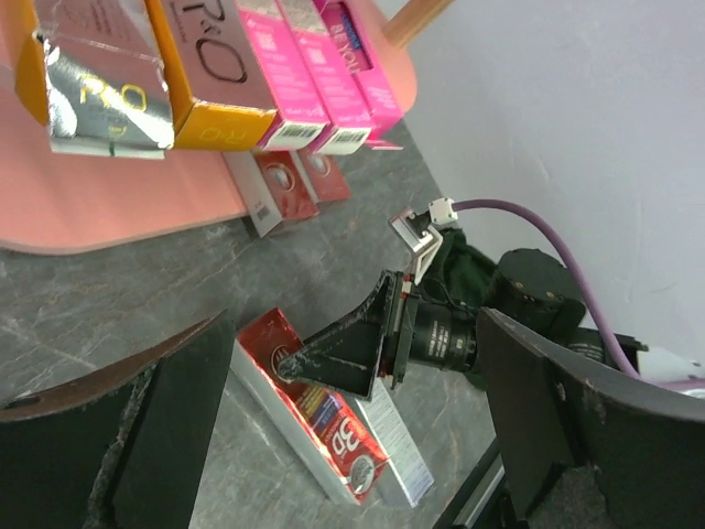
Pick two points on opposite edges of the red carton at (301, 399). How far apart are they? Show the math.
Actual size ~ 19.5 cm
Opposite edges: (247, 326), (369, 492)
Apparent size = sqrt((369 - 247)**2 + (492 - 326)**2) = 206 px
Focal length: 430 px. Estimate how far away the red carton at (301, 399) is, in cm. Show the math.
Distance from the camera = focal length * actual size / apparent size = 430 * 19.5 / 206 = 40.7 cm
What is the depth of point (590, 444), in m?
0.076
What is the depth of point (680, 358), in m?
0.342
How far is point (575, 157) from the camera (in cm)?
68.1
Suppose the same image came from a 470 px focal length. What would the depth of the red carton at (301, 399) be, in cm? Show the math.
Distance from the camera = focal length * actual size / apparent size = 470 * 19.5 / 206 = 44.5 cm
